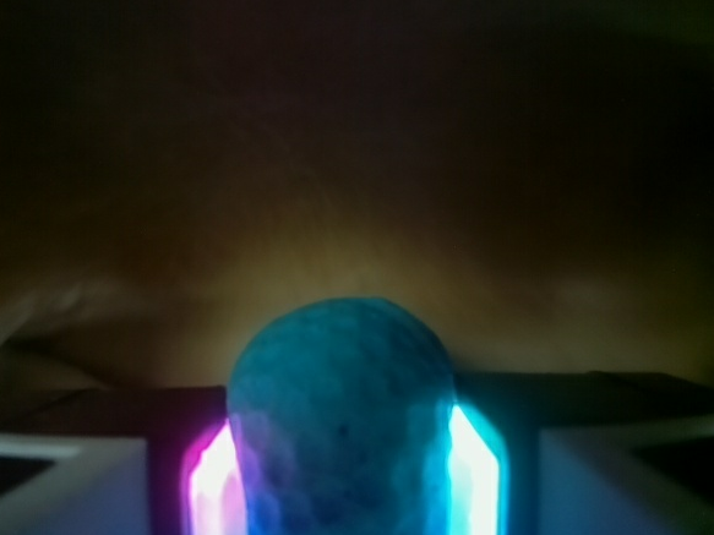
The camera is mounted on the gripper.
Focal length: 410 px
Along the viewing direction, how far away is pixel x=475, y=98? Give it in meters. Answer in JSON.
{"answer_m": 0.093}
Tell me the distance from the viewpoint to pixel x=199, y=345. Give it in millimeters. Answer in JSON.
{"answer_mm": 96}
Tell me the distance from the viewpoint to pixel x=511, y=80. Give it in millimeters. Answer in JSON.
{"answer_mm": 93}
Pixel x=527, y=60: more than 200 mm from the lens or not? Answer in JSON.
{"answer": false}
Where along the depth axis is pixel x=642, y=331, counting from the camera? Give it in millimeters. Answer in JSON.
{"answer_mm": 84}
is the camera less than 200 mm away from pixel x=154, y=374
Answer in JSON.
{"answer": true}
